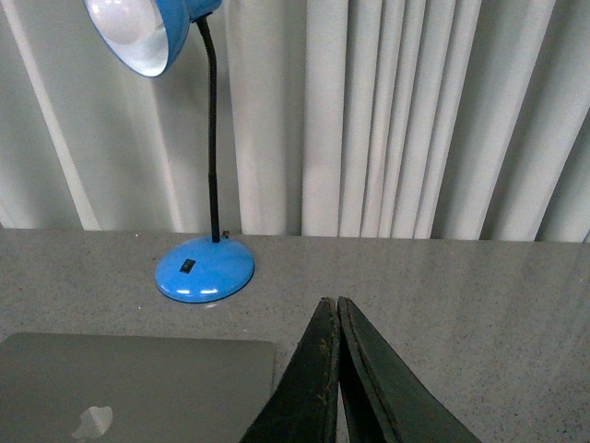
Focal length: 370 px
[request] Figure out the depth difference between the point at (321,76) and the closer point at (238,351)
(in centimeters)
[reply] 7.2 cm
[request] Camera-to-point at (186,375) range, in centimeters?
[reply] 37.1 cm
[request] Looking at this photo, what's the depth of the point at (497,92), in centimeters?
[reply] 48.3 cm
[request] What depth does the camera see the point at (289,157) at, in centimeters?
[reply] 57.0 cm
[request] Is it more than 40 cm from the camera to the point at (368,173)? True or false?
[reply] true
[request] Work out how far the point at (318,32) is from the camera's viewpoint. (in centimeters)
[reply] 44.5 cm
